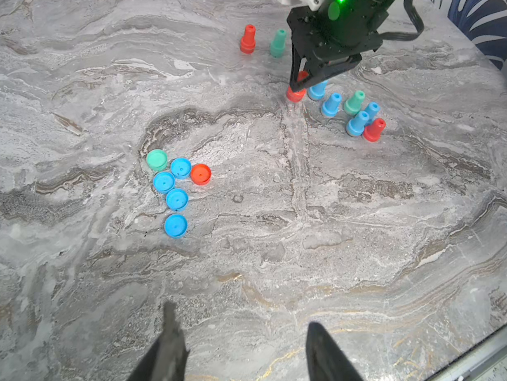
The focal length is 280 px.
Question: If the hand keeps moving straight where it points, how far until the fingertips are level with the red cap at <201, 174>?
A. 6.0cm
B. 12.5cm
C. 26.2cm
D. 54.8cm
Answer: C

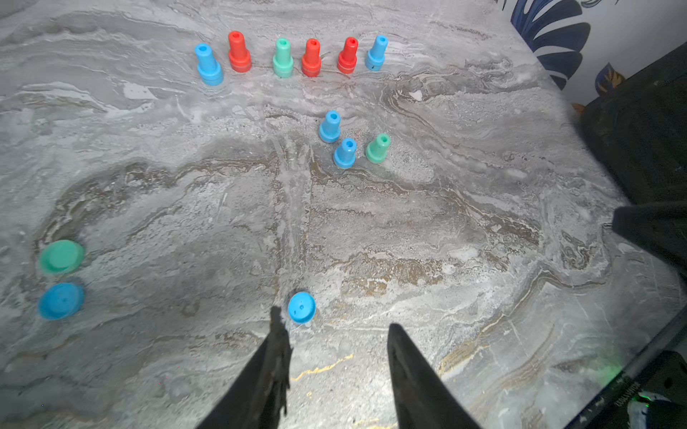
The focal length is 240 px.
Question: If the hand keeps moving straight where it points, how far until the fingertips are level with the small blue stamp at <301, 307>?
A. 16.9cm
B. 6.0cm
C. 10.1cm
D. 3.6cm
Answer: C

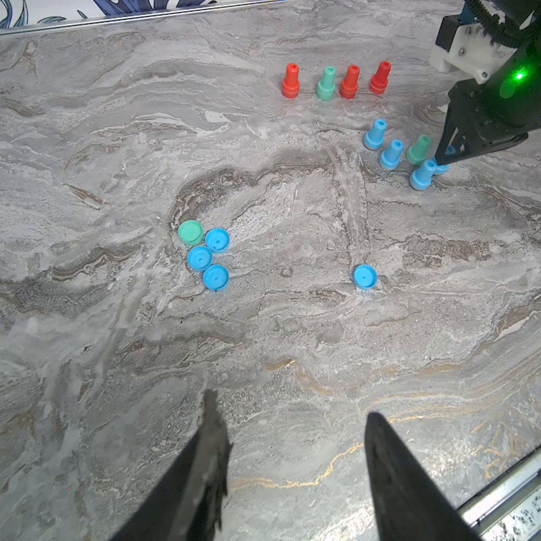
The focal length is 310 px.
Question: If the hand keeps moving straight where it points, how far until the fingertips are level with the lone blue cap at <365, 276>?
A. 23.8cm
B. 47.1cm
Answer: A

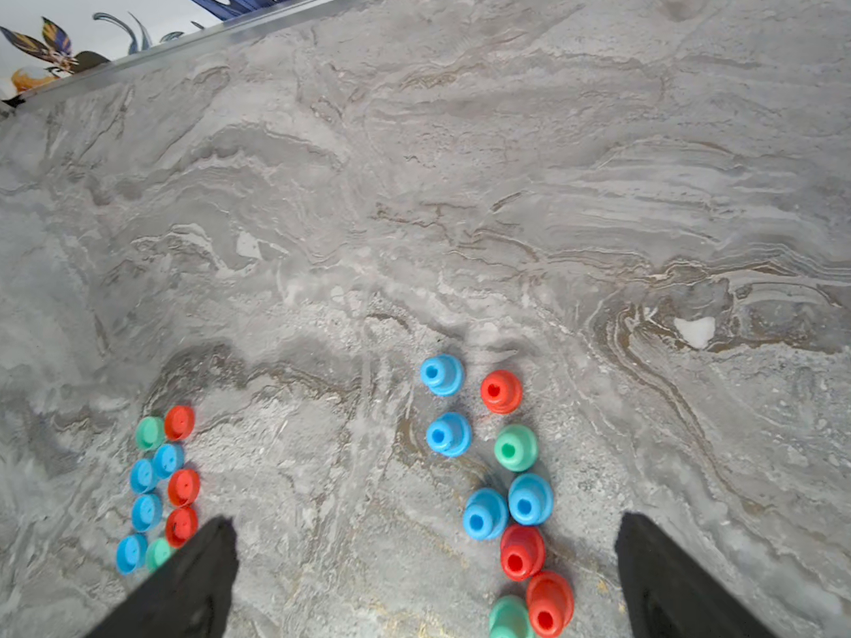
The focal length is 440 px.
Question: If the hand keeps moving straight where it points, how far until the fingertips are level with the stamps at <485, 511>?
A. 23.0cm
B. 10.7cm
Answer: B

